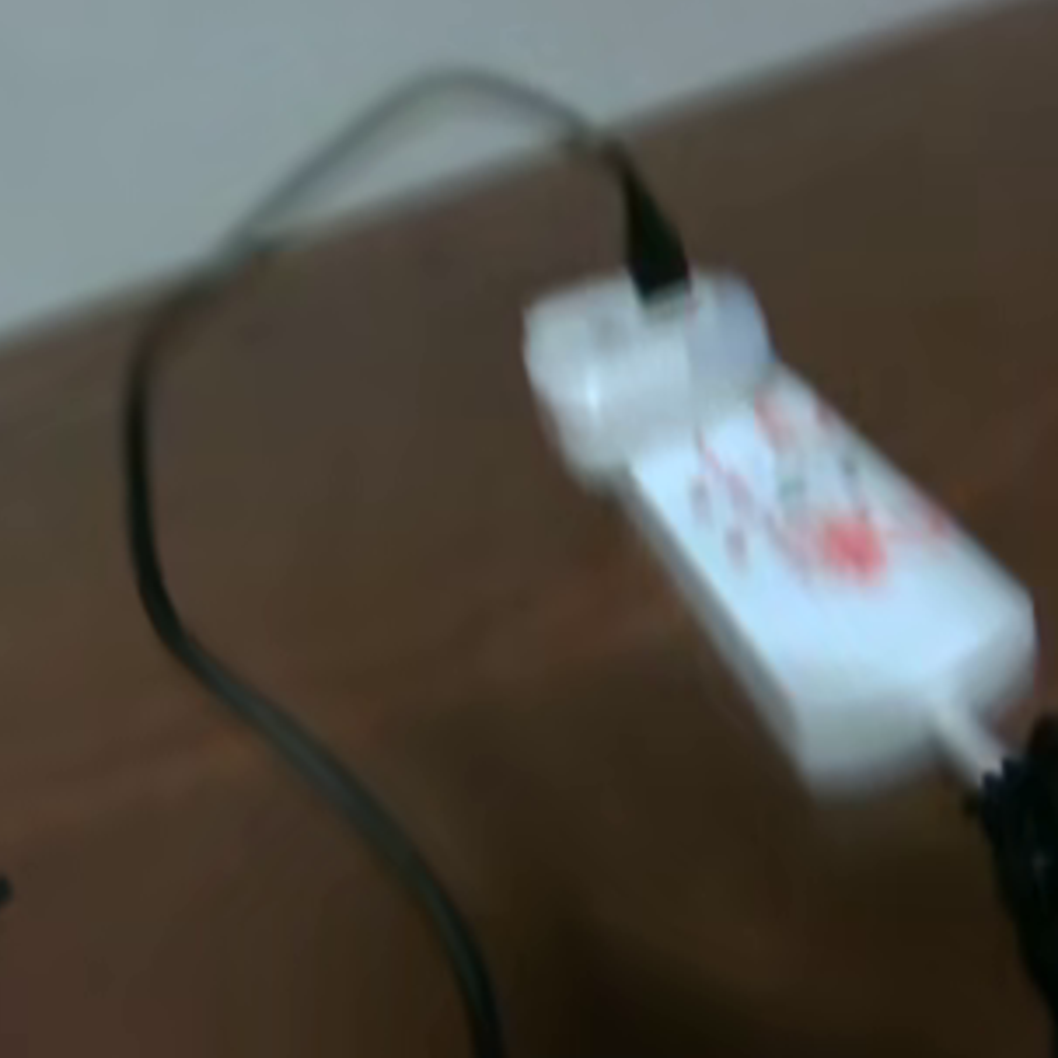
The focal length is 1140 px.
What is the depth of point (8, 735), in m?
0.34
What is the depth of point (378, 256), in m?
0.55
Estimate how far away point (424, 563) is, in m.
0.36
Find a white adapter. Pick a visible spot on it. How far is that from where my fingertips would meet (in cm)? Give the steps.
Where the fingertips would meet: at (406, 843), depth: about 9.5 cm
White adapter: at (864, 612), depth: about 26.8 cm
Ahead = object depth - fingertip depth = 26.8 - 9.5 = 17.3 cm
Right of the fingertips: about 10.8 cm
Down from the fingertips: about 0.9 cm
Distance = sqrt(ahead^2 + right^2 + down^2) = sqrt(17.3^2 + 10.8^2 + 0.9^2) = 20.4 cm
